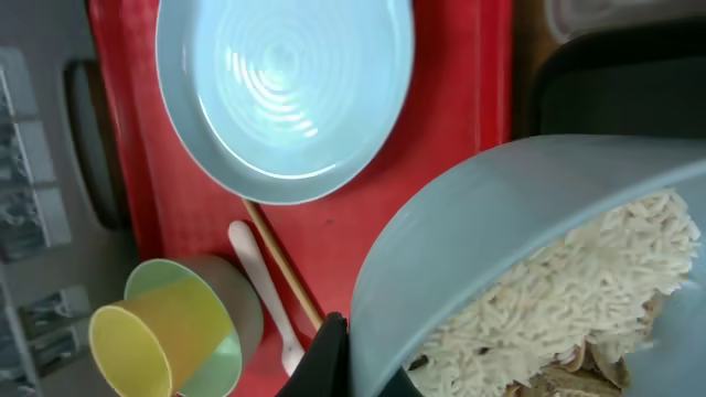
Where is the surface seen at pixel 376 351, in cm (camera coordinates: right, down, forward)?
(0.5, 2.8, 6.6)

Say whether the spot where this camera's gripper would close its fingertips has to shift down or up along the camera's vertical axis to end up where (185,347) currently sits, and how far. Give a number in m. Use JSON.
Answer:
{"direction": "down", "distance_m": 0.063}

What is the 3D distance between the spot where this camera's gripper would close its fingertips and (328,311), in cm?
18.3

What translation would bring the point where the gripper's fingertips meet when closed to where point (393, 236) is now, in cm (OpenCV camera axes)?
(1.2, -2.4, 0.2)

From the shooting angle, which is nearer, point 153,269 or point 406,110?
point 406,110

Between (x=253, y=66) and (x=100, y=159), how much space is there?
17.7 centimetres

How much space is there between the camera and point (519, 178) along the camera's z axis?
7.5cm

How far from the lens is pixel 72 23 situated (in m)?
0.292

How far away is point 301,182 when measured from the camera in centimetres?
24.5

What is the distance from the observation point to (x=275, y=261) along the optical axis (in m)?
0.277

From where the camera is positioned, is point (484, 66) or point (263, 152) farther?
point (263, 152)

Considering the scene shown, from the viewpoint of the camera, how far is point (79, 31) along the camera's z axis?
0.297 m

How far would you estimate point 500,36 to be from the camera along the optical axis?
0.586 feet

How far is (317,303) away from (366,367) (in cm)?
21.6

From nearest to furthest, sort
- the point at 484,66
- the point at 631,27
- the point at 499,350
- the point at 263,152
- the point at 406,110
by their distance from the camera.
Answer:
the point at 499,350
the point at 631,27
the point at 484,66
the point at 406,110
the point at 263,152

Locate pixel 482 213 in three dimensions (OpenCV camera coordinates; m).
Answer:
(0.027, 0.003, 0.073)

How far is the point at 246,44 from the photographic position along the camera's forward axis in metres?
0.244

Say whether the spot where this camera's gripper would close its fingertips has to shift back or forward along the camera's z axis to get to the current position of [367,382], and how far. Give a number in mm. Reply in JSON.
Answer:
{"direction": "back", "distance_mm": 34}

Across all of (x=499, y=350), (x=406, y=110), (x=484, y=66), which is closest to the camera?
(x=499, y=350)

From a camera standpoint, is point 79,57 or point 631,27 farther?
point 79,57

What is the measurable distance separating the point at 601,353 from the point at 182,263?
246mm

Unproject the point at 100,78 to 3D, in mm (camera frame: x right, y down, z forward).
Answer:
(-218, -104, 310)

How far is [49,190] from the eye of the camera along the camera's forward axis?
0.920 ft

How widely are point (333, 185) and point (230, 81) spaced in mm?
111

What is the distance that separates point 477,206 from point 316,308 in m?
0.220

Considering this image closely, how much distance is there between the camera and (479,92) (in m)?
0.198

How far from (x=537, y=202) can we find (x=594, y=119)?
15.1cm
